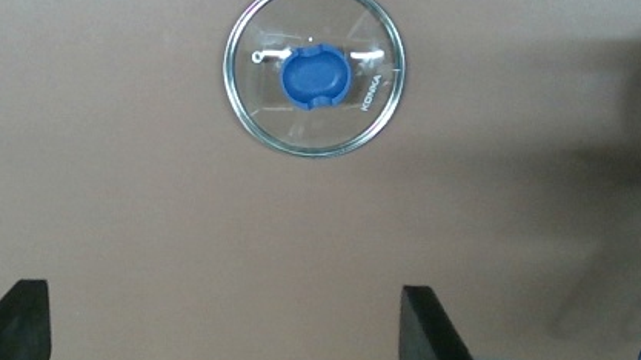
What's the camera depth reading for the blue knob at (312, 68)? Reply in plain English. About 0.53 m from the camera.
Determine whether the gripper is lined up with the blue knob at (312, 68) to a tolerance of 0.05 m. Answer yes or no. no
